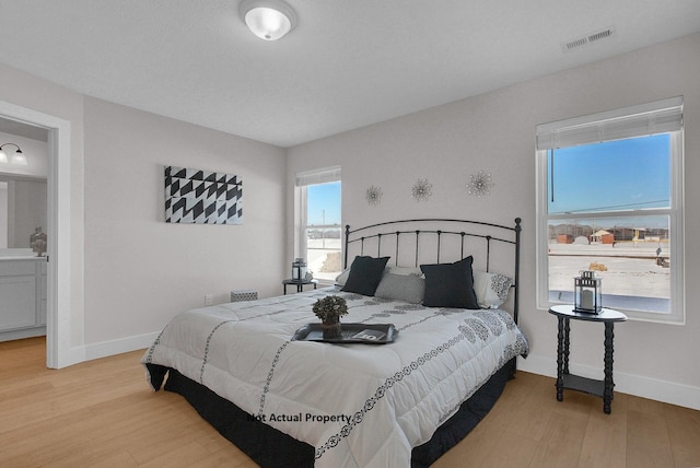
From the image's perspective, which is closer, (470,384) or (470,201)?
(470,384)

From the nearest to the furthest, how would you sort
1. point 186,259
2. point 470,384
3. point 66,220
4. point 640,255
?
point 470,384 < point 640,255 < point 66,220 < point 186,259

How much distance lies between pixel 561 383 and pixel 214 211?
3.84 meters

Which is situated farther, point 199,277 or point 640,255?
point 199,277

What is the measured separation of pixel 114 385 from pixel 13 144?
356 cm

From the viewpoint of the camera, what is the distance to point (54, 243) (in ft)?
10.1

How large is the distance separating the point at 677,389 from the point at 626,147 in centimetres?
176

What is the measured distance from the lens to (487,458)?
1.79 meters

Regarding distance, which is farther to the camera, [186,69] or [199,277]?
[199,277]

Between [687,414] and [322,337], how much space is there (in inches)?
95.8

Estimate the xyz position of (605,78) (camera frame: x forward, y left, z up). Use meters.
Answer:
(2.65, -1.95, 1.19)

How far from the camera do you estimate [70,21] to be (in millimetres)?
2182

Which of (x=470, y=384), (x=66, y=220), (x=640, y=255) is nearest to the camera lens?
(x=470, y=384)

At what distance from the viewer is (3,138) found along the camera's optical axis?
419 cm

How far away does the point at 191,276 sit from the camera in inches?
160

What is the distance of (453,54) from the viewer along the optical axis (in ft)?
8.37

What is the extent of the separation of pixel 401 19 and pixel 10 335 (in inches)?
204

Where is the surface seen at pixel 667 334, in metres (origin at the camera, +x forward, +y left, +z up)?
(2.42, -2.22, -0.70)

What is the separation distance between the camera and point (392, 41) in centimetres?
238

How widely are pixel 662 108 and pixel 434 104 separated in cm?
175

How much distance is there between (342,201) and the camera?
439 centimetres

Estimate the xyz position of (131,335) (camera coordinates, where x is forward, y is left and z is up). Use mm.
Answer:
(3582, 2255, -1045)

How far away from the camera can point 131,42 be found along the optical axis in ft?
7.88
